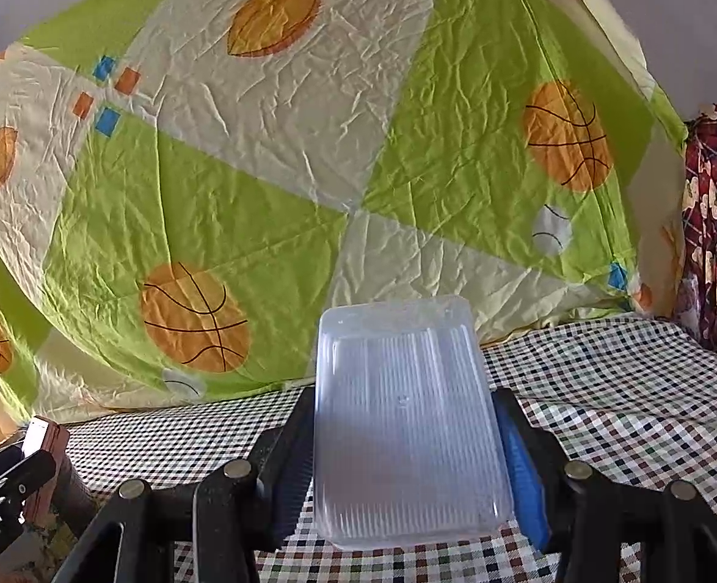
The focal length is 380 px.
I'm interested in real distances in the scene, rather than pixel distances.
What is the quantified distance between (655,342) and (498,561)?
0.336m

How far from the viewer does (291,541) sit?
0.219 meters

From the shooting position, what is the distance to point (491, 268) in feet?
1.491

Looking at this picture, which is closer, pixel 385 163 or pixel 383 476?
pixel 383 476

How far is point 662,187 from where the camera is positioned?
446 mm

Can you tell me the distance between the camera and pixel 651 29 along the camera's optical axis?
34.5cm

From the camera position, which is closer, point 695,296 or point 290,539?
point 290,539

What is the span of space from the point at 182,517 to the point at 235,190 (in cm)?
42.8

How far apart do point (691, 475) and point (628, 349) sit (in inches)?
8.62

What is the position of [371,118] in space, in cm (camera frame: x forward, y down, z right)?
(42.8, -21.2, 1.2)

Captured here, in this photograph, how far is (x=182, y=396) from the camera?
0.509 m

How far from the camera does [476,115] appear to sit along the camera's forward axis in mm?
425

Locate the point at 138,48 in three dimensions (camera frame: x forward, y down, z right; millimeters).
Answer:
(401, -357, -343)

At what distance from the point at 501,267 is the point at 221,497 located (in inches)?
17.64

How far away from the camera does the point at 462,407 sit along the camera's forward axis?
0.101 meters

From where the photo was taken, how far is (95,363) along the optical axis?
493mm

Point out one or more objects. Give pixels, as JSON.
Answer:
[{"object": "clear ribbed plastic tray", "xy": [407, 415]}, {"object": "copper-framed case", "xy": [43, 439]}]

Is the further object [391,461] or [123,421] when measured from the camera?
[123,421]
